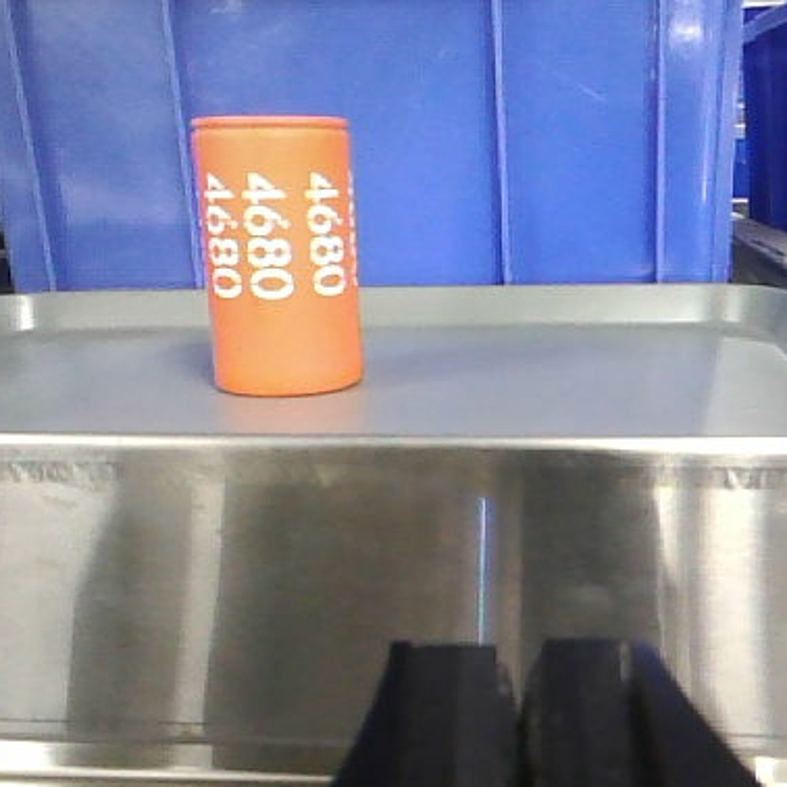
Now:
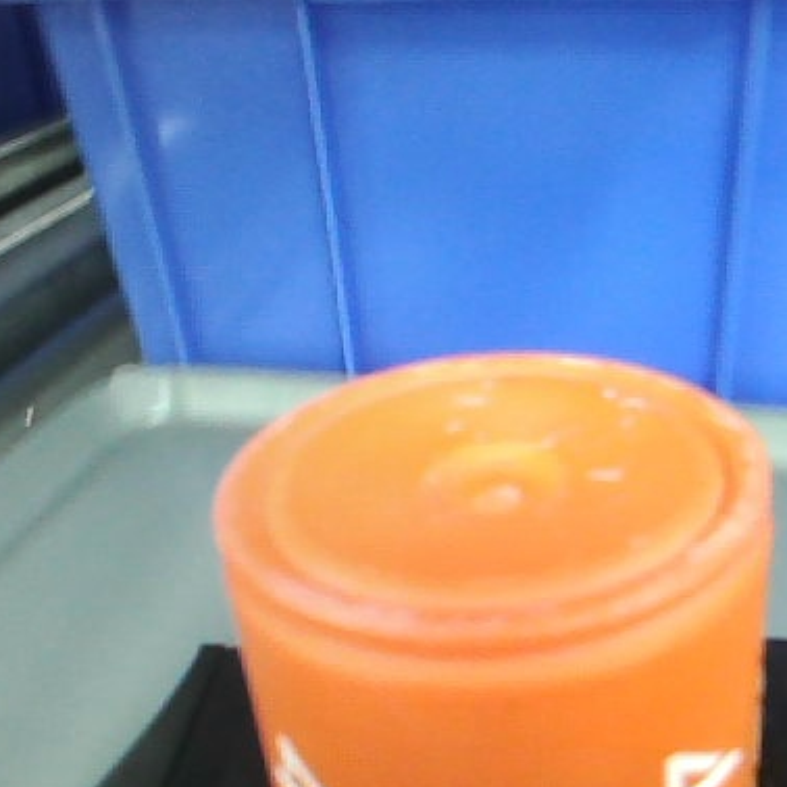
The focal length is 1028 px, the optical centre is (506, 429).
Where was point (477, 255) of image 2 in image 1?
hidden
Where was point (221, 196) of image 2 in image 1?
[92, 141]
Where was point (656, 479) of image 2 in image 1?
out of view
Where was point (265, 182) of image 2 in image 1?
[129, 126]
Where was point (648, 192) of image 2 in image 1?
[433, 114]
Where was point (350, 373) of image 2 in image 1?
[199, 285]
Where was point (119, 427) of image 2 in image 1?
out of view
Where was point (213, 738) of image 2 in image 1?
on the gripper
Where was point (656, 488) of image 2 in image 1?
out of view
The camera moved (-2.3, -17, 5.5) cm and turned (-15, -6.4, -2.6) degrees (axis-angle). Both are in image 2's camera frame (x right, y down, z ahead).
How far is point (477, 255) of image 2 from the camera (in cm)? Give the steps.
Match in image 1: hidden, so can't triangulate
Estimated depth ≈ 37.3 cm
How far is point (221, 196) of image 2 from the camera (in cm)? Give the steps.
Match in image 1: (92, 141)
Lens distortion: small
Corrected for the turn = (92, 141) rotated by (15, 6.4, 2.6) degrees = (201, -180)
Shift in y = -180 - 196 = -376 px
Pixels from centre = -180 - 429 = -609 px
Depth = (focal length × move down - pixels from centre × move ahead) / shift = (1028 × (-17) - (-609) × 5.5) / (-376) = (-17476 - (-3349.5)) / (-376) = -14126.5 / (-376) = 37.6 cm
